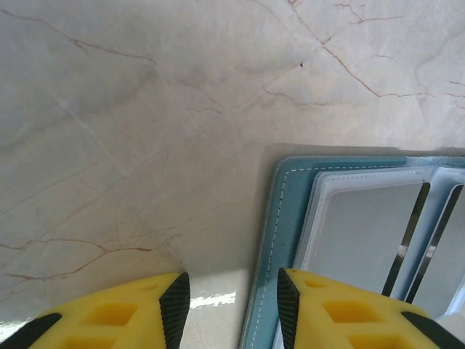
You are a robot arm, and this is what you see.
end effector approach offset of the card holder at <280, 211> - 0.3 inches
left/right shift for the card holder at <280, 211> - right: 0.6 inches
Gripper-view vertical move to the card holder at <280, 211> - up
